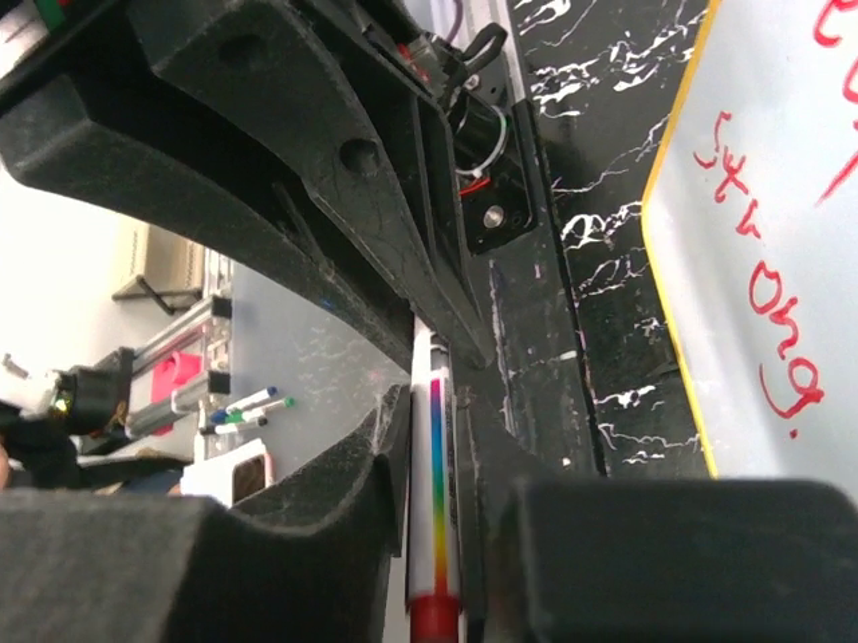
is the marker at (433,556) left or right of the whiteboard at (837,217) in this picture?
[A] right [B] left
[B] left
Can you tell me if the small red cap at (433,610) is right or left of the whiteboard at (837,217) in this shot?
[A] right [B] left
[B] left
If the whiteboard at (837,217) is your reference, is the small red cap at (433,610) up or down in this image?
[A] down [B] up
[A] down
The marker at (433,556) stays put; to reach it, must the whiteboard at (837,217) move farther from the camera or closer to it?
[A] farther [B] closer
[B] closer
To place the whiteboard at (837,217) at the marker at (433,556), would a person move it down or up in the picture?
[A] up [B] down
[B] down
